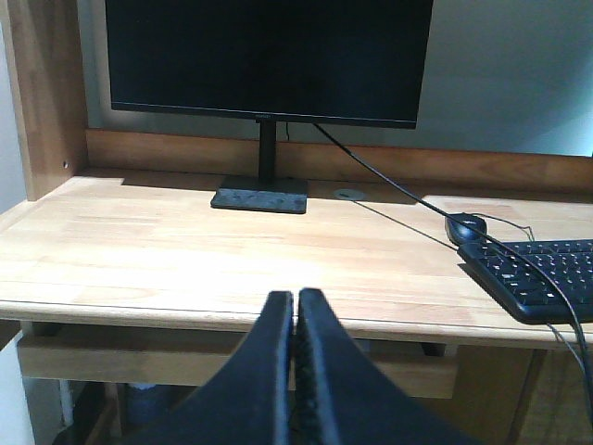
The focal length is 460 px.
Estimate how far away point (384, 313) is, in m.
0.541
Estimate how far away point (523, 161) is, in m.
0.995
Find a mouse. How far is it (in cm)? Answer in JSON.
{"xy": [463, 227], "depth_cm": 73.2}
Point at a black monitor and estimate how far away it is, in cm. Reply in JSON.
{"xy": [269, 60], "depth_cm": 77.5}
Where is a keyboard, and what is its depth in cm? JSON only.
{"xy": [537, 278], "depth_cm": 58.3}
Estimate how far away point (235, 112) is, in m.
0.812
